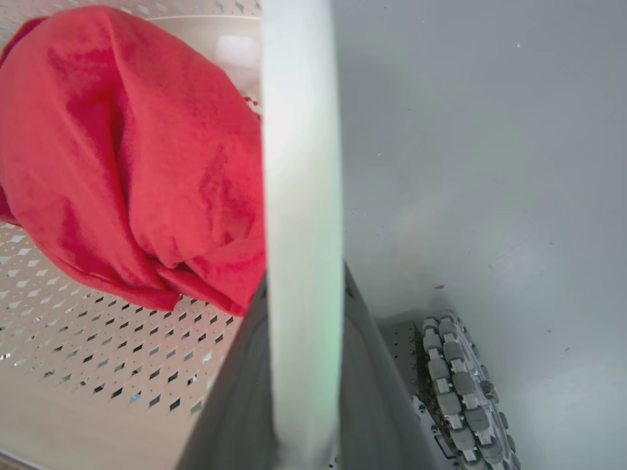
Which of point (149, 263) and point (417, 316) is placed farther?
point (417, 316)

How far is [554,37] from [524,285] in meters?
0.300

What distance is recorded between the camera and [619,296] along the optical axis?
421 millimetres

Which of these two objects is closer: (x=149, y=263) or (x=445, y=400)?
(x=149, y=263)

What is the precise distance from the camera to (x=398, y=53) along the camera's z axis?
38.4 centimetres

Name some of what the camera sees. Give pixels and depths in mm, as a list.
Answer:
- floor (505,164): 397 mm

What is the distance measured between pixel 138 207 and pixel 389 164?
0.321m

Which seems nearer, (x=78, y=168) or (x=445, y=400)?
(x=78, y=168)

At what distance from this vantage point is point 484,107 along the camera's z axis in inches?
15.05

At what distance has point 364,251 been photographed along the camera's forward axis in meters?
0.472

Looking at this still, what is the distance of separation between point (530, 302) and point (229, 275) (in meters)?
0.431

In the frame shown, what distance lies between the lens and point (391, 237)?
1.495ft

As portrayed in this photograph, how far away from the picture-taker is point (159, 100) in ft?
0.566

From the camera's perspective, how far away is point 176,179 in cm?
18.2

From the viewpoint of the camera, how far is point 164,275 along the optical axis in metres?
0.211

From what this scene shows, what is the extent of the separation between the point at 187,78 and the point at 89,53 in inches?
2.40

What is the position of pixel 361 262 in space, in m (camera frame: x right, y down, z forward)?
(0.069, 0.040, 0.478)

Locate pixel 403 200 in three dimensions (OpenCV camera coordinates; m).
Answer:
(0.120, -0.046, 0.436)
